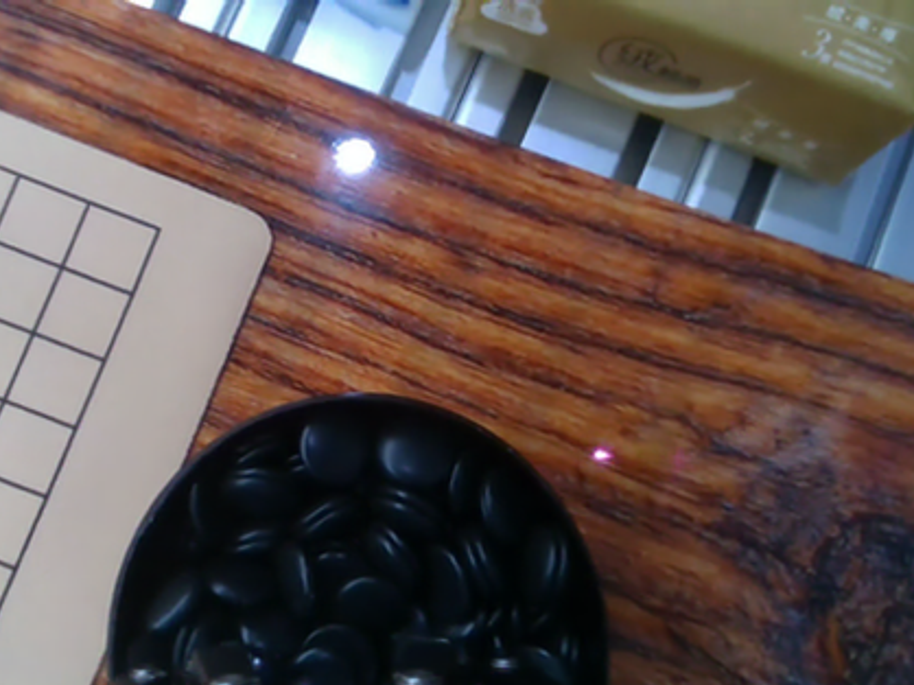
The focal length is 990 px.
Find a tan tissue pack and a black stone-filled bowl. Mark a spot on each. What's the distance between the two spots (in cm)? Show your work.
Tan tissue pack: pixel (794, 77), depth: about 27.4 cm
Black stone-filled bowl: pixel (361, 517), depth: about 26.3 cm
Difference in the image plane: about 17.0 cm
Depth difference = 27.4 - 26.3 = 1.1 cm
Straight-line distance = sqrt(difference in the image plane^2 + depth difference^2) = sqrt(17.0^2 + 1.1^2) = 17.0 cm
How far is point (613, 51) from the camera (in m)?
0.291
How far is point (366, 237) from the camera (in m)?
0.315
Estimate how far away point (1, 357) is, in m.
0.306
